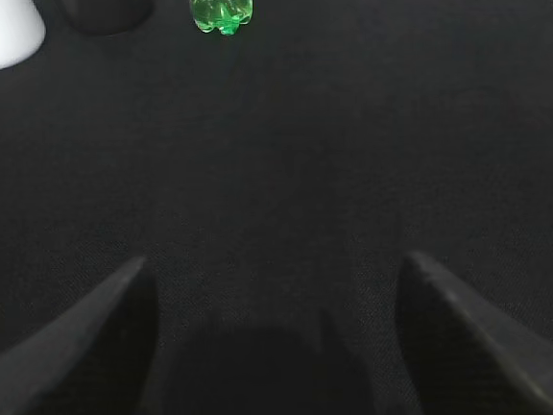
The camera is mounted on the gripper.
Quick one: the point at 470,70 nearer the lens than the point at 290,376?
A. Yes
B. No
B
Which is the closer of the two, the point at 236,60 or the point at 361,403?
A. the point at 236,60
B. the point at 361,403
B
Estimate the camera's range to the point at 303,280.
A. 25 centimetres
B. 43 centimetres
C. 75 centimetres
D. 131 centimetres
A
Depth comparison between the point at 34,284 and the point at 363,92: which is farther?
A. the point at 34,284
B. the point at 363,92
B
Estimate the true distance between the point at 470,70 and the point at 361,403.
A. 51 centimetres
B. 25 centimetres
B
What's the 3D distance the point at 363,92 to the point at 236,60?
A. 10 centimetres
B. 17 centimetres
A
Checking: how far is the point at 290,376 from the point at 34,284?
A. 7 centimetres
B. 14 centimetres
B
